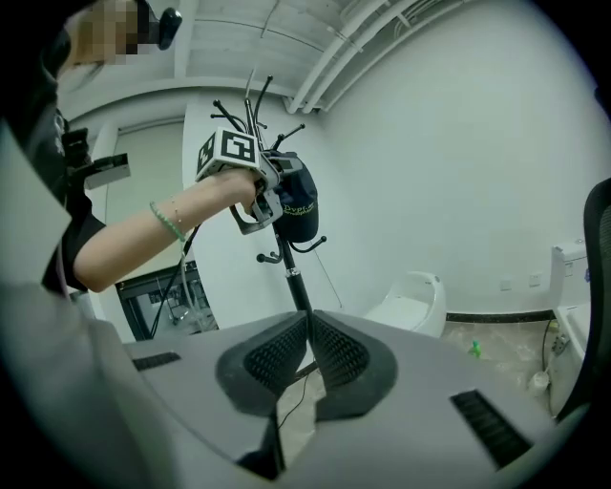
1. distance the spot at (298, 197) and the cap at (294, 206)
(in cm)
About 2.8 cm, straight-line.
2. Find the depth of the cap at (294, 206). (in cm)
Depth: 36.2 cm.
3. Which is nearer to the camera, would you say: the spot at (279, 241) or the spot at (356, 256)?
The spot at (279, 241) is the nearer one.
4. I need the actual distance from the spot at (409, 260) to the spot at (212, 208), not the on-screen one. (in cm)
That's roughly 154.6 cm.
